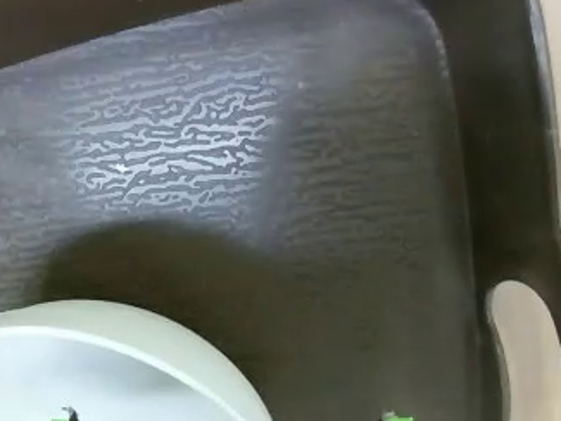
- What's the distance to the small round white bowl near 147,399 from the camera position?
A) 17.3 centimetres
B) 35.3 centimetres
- A) 17.3 centimetres
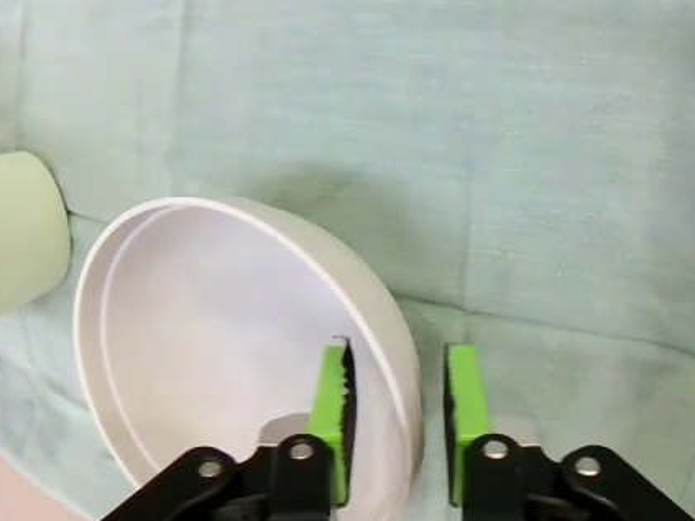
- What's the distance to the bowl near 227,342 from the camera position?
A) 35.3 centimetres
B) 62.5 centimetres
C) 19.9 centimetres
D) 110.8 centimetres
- C) 19.9 centimetres
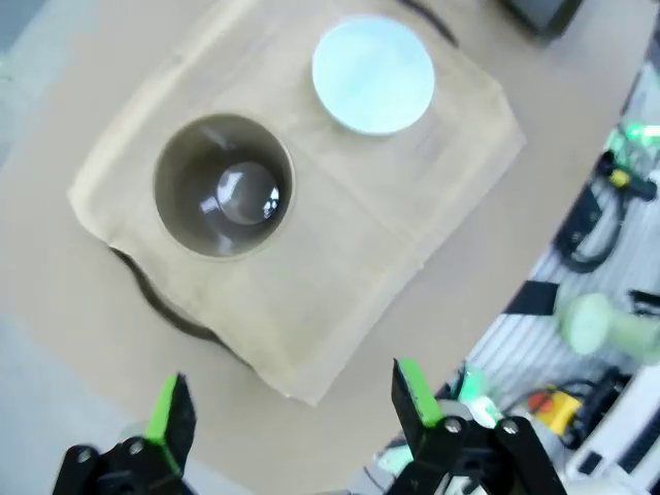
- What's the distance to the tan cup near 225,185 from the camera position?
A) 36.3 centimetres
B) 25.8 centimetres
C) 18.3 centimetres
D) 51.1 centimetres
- A) 36.3 centimetres
